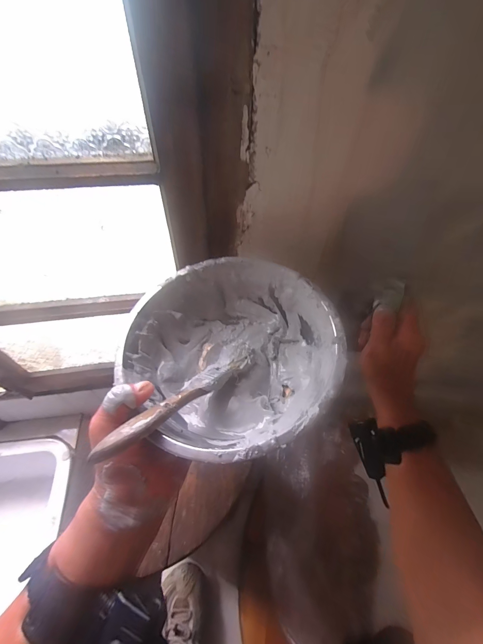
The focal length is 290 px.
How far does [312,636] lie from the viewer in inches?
18.84

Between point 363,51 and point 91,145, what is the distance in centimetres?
26.1

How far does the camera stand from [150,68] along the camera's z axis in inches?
9.28

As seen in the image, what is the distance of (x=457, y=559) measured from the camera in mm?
251

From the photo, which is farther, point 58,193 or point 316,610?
point 316,610

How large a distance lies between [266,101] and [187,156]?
8.9 centimetres

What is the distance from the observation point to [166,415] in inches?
8.99

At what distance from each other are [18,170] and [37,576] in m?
0.345

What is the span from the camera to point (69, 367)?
635mm

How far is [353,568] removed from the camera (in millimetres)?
527

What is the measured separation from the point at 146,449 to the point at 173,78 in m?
0.308

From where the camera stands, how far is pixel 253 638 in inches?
20.65

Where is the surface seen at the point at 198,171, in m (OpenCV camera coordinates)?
(-0.046, -0.161, 0.312)

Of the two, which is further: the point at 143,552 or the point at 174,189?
the point at 174,189

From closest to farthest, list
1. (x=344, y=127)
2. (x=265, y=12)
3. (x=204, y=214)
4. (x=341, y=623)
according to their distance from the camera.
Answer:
1. (x=265, y=12)
2. (x=344, y=127)
3. (x=204, y=214)
4. (x=341, y=623)

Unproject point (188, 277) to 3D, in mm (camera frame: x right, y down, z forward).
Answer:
(-59, -50, 325)

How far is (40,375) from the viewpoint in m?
0.617

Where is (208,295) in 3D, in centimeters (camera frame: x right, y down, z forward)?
(-3.9, -3.1, 34.2)

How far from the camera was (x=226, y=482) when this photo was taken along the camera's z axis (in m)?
0.338

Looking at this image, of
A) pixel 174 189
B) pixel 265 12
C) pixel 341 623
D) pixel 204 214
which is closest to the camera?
pixel 265 12

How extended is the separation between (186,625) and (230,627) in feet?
0.313

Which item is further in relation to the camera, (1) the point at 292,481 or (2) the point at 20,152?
(1) the point at 292,481

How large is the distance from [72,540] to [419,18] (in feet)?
1.558
